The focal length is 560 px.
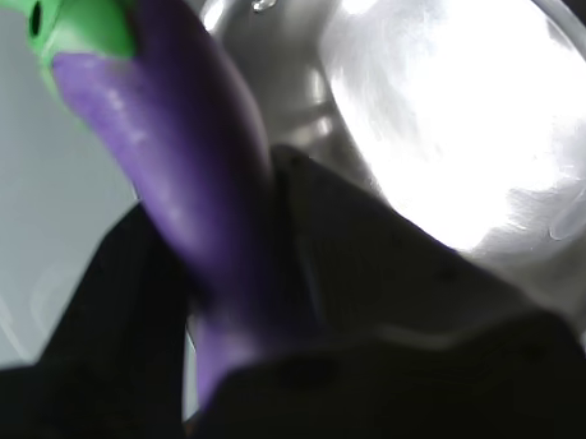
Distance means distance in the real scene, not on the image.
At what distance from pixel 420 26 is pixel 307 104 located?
8.1cm

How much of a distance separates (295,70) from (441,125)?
0.086 metres

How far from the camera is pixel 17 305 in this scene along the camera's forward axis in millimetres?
453

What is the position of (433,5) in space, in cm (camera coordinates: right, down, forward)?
(7.2, -11.1, 26.1)

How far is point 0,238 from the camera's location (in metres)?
0.436

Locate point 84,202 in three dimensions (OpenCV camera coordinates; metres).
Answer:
(-0.191, -0.016, 0.479)

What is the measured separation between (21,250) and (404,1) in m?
0.381

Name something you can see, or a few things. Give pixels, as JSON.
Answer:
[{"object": "brinjal", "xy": [187, 157]}]

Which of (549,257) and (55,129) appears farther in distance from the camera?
(55,129)

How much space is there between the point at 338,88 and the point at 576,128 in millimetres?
139

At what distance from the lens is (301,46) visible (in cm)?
29.4

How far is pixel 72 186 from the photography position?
0.470 m

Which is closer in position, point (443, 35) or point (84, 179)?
point (443, 35)

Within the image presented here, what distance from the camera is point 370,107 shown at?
0.312 meters

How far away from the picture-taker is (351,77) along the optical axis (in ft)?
1.011

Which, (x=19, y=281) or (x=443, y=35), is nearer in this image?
(x=443, y=35)

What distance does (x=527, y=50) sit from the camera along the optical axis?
242 millimetres

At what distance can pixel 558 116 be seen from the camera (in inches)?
9.80
